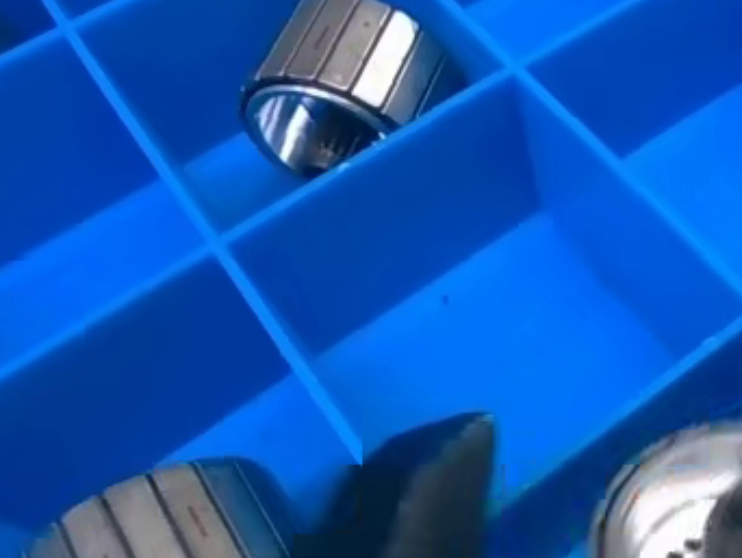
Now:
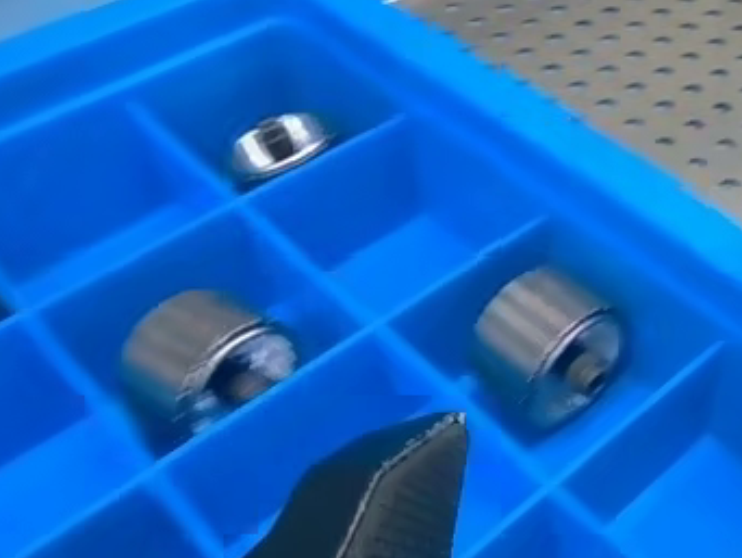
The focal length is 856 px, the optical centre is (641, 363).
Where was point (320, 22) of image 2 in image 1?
out of view
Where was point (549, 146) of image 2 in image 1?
out of view
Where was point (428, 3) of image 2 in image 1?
out of view
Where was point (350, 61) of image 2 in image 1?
out of view
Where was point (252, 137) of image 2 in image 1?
out of view
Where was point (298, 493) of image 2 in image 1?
on the gripper
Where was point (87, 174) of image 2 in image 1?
out of view
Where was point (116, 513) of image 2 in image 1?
out of view
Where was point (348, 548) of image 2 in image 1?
on the gripper
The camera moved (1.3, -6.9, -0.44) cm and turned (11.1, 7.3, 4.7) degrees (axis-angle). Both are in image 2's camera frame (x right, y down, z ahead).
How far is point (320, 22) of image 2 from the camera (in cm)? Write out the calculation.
Match in image 1: out of view, so can't triangulate
Estimated depth ≈ 24.0 cm
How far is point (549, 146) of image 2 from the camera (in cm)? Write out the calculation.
Match in image 1: out of view, so can't triangulate
Estimated depth ≈ 20.1 cm
